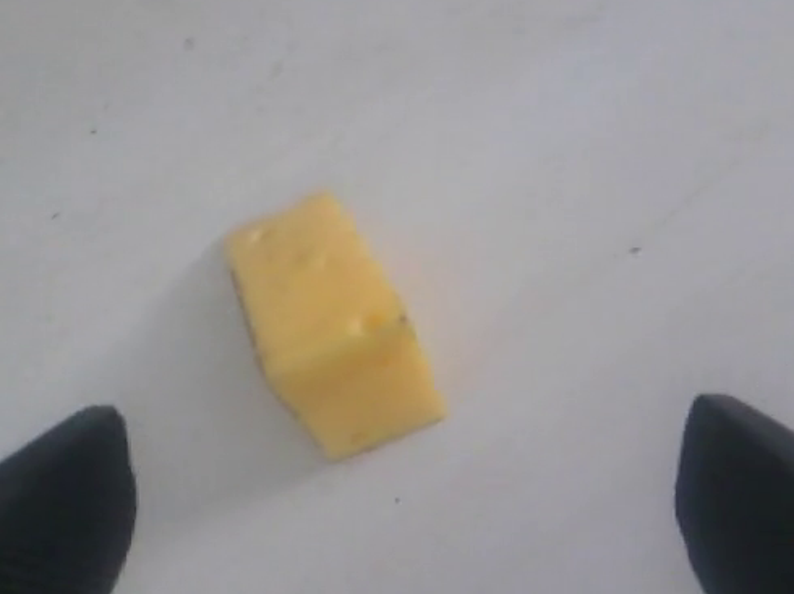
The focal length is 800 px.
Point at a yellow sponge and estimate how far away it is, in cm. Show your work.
Position in the image: (331, 327)
Edge pixels: (258, 360), (398, 296)
Size in the image = √((398 − 258)² + (360 − 296)²) = 154 px
True size ≈ 3.4 cm
Distance from the camera = focal length × true size / size in the image = 800 × 3.4 / 154 = 17.7 cm
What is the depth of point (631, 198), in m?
0.223
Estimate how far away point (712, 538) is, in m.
0.114
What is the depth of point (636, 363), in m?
0.211
